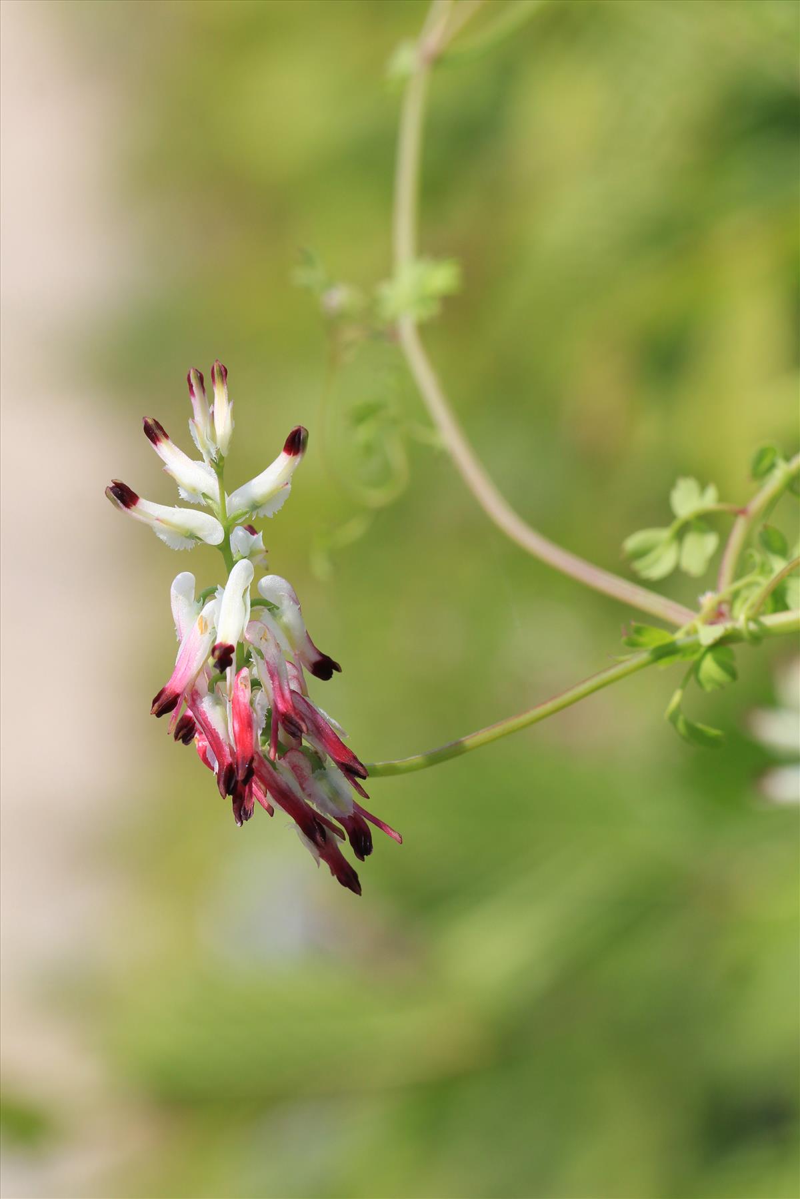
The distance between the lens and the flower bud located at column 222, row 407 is 17 centimetres.
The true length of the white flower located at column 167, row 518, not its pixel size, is 1 centimetre.
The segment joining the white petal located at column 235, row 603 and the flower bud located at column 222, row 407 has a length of 2 centimetres.
